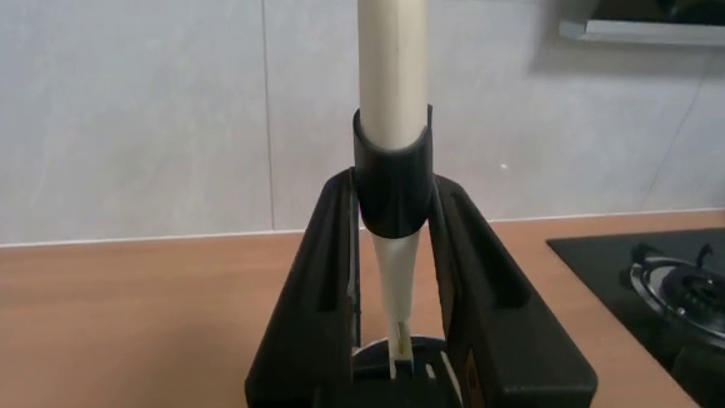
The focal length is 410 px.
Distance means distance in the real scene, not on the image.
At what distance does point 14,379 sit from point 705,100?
121.2 centimetres

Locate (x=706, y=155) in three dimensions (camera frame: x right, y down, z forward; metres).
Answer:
(0.781, -0.109, 0.909)

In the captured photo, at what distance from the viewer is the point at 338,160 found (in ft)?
2.377

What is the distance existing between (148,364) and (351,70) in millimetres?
490

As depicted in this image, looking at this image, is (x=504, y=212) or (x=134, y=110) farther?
(x=504, y=212)

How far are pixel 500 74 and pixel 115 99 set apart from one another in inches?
24.09

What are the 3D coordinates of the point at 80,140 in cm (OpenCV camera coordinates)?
(-43.6, -9.8, 62.6)

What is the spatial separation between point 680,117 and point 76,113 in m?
1.106

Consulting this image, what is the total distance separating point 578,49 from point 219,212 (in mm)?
691

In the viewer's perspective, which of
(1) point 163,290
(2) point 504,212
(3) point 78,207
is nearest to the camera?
(1) point 163,290

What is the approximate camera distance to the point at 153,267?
0.612 metres

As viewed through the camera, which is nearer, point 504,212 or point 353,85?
point 353,85

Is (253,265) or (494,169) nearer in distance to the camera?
(253,265)

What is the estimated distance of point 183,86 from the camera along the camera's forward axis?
0.611 m

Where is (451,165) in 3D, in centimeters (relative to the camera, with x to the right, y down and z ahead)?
(17.0, -7.2, 77.4)

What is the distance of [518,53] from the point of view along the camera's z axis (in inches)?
26.68

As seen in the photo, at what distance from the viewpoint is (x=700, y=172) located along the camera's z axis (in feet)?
3.073

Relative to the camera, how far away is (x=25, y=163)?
63.1cm

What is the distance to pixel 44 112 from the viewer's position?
0.595 m

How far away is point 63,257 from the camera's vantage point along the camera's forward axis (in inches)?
23.87

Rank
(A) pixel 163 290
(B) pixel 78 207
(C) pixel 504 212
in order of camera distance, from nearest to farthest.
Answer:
(A) pixel 163 290, (B) pixel 78 207, (C) pixel 504 212

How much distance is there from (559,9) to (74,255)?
0.850 meters

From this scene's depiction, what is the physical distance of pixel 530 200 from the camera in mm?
867
